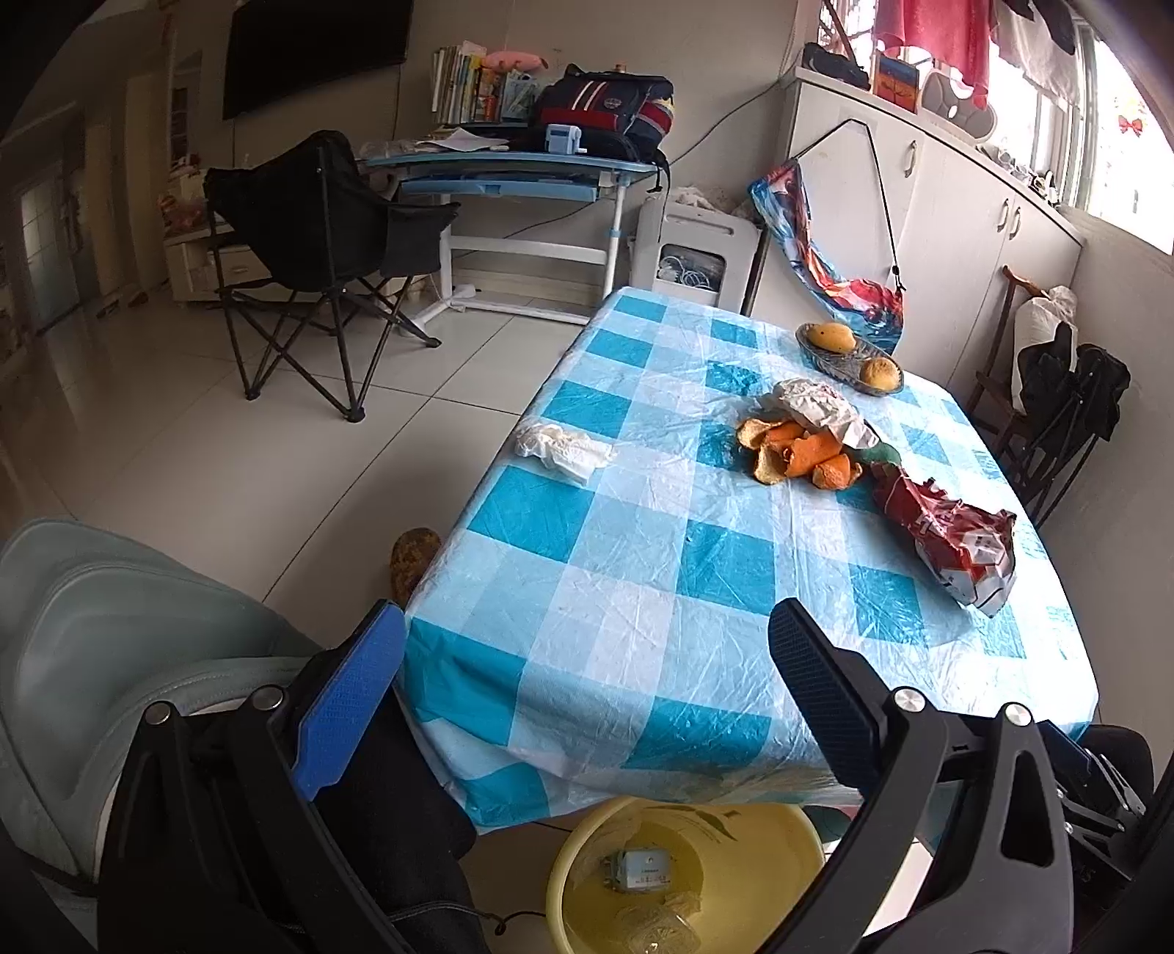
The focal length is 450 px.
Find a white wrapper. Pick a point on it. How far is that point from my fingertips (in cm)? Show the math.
Where the fingertips would meet: pixel (583, 594), depth ≈ 13.1 cm
White wrapper: pixel (560, 448), depth ≈ 26.0 cm
Forward = object depth − fingertip depth = 26.0 − 13.1 = 12.9 cm
Right of the fingertips ≈ -1.3 cm
Down from the fingertips ≈ -5.1 cm
Total distance = √(forward² + right² + down²) = √(12.9² + (-1.3)² + (-5.1)²) = 13.9 cm
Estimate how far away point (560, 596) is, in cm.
20.6
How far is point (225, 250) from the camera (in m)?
1.325
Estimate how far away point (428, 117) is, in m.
1.216
